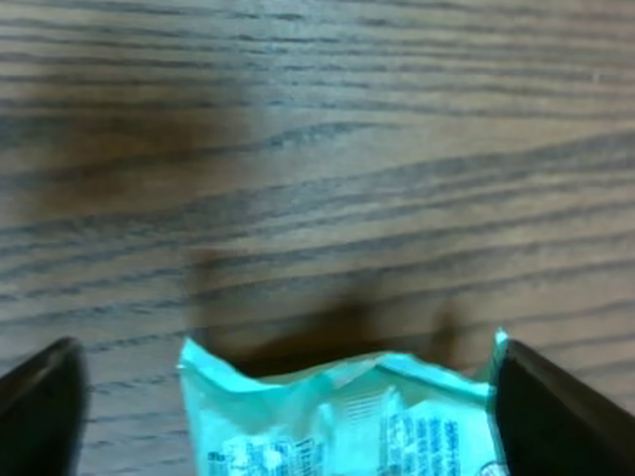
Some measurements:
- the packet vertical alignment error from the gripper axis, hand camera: down by 2.4 cm
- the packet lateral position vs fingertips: right by 1.8 cm
